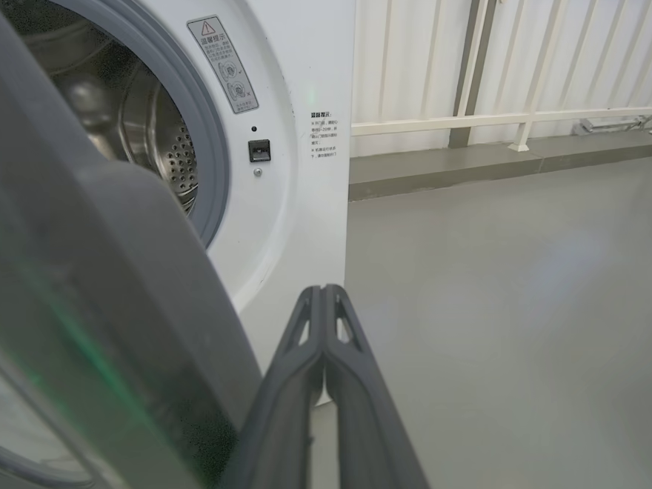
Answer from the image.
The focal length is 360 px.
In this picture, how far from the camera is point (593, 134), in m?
It's about 1.775 m away.
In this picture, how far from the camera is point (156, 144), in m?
It's about 0.615 m away.
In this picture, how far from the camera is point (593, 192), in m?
It's about 1.374 m away.
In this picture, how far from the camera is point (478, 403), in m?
It's about 0.631 m away.
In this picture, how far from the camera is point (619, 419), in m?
It's about 0.602 m away.
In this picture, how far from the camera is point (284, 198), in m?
It's about 0.388 m away.
